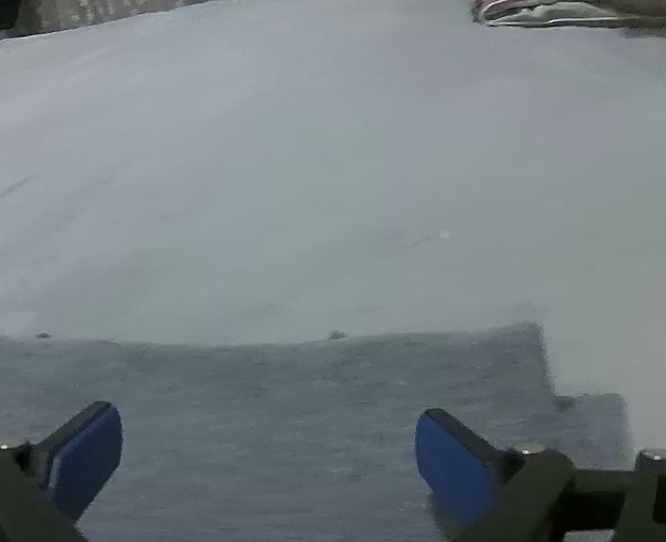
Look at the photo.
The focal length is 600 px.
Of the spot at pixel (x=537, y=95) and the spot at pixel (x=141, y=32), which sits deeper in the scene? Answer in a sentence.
The spot at pixel (x=141, y=32) sits farther back.

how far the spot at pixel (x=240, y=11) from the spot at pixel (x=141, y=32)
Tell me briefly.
Roughly 8.1 inches in a straight line.

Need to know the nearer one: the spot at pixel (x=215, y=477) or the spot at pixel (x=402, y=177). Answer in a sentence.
The nearer one is the spot at pixel (x=215, y=477).

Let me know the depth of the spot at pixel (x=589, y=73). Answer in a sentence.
It's 21.7 inches away.

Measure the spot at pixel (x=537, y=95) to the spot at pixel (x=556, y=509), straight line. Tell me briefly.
roughly 19.4 inches

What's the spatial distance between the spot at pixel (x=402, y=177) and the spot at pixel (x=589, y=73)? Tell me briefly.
Around 11.8 inches, point to point.

